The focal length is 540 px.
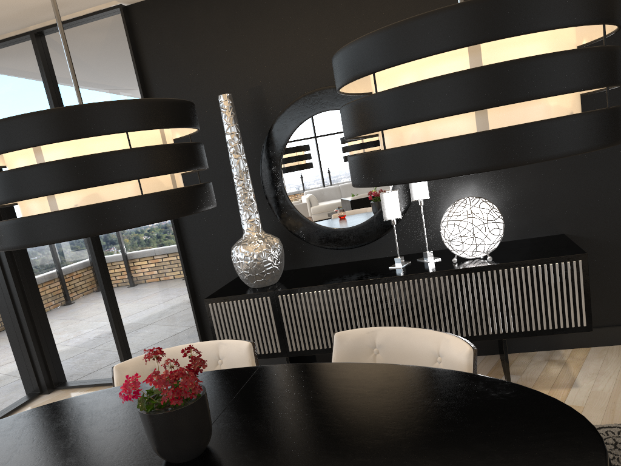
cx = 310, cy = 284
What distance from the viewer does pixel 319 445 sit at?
1399mm

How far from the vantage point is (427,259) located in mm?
3328

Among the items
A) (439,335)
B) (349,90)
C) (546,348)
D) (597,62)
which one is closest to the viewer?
(597,62)

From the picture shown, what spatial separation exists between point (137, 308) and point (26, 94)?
5.86 ft

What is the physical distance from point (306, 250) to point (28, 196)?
276 centimetres

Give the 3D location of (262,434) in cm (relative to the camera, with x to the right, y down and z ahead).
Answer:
(-14, 42, 152)

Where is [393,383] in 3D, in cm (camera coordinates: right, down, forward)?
(26, 31, 169)

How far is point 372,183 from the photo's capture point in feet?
3.31

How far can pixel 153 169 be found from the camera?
1.15 meters

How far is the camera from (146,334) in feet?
14.1

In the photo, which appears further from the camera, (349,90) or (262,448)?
(262,448)

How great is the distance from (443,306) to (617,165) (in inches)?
53.9

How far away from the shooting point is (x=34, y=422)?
192 centimetres

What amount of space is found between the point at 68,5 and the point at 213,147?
4.10 ft

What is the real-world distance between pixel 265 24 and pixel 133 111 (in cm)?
270

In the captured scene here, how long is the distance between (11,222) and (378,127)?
0.78 m

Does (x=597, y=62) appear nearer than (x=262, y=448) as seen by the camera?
Yes

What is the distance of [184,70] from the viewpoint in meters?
3.67

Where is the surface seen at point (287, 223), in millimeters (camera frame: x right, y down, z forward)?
(-164, -425, 3751)

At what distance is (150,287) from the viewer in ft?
13.7

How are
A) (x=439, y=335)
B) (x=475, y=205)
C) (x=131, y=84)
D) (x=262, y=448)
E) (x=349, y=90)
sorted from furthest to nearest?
(x=131, y=84) > (x=475, y=205) > (x=439, y=335) > (x=262, y=448) > (x=349, y=90)

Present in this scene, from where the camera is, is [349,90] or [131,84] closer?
[349,90]

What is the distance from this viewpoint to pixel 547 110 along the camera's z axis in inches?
36.4
